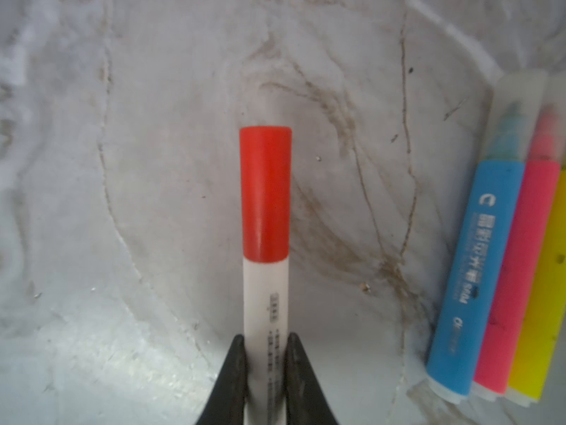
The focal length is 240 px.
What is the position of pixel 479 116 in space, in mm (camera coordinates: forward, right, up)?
(116, 90, 41)

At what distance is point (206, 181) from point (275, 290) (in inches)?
2.10

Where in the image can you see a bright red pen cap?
(265, 195)

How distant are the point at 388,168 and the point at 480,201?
0.130ft

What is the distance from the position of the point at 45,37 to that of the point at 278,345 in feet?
0.47

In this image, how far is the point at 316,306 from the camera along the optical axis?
10.9 centimetres

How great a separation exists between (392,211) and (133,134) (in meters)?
0.12

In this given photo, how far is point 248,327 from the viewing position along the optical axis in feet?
0.25

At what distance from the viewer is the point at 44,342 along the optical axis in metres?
0.09

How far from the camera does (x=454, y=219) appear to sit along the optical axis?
117mm

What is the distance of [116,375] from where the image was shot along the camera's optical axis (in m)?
0.10

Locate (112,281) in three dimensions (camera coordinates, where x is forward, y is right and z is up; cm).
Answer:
(9.6, -7.3, -2.7)

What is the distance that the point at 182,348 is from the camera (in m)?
0.10

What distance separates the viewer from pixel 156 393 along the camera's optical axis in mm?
101

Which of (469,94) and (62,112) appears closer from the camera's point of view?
(62,112)

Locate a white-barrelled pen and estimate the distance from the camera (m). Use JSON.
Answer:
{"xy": [265, 294], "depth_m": 0.073}

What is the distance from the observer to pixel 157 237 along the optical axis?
98 mm
